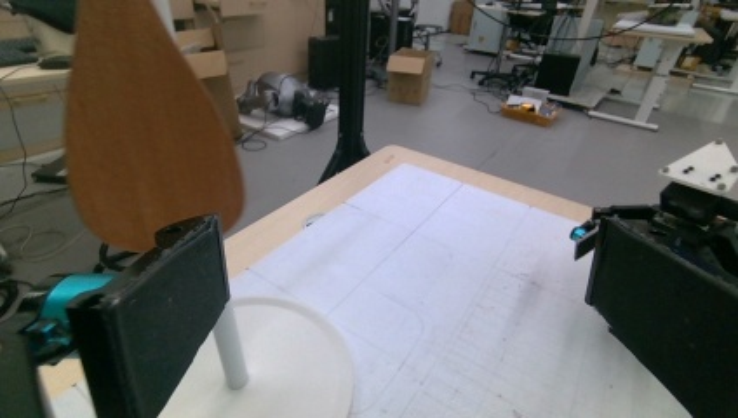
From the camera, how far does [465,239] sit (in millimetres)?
557

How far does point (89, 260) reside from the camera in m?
1.374

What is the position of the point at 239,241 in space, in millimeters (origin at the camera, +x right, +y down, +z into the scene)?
(-182, 45, 530)

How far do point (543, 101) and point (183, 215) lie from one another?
10.692 ft

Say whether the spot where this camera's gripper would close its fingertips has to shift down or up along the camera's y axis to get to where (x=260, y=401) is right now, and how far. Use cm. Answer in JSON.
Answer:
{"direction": "down", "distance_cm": 15.9}

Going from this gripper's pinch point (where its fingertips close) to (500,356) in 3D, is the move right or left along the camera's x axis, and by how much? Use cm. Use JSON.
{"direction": "right", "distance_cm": 12.6}

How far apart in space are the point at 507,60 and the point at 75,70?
4.988 metres

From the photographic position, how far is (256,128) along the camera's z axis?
7.912 feet

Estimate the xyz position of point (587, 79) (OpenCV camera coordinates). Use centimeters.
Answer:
(224.0, -133.3, 385.3)

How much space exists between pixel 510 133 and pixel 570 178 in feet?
2.173

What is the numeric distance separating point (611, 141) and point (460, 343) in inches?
110.77

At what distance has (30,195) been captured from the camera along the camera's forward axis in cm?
170.1

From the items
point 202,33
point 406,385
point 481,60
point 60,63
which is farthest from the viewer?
point 481,60

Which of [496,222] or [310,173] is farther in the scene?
[310,173]

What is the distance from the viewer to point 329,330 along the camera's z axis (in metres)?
0.394

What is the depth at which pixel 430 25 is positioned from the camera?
15.702ft

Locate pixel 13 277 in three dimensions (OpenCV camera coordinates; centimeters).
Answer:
(-122.1, 23.6, 128.7)

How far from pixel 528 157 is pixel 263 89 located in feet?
5.722

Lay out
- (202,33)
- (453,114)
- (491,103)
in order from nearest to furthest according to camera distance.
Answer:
1. (202,33)
2. (453,114)
3. (491,103)

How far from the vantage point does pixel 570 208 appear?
669mm

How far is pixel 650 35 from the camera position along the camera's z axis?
267.9 centimetres

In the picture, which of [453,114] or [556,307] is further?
[453,114]

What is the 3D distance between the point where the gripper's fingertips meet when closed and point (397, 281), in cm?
37.2

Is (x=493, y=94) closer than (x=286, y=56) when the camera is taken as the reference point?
No

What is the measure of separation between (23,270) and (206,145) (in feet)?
5.316

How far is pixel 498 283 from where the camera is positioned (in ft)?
1.584

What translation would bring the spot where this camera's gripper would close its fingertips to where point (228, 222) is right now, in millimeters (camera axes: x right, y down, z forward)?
(-88, 0, 99)
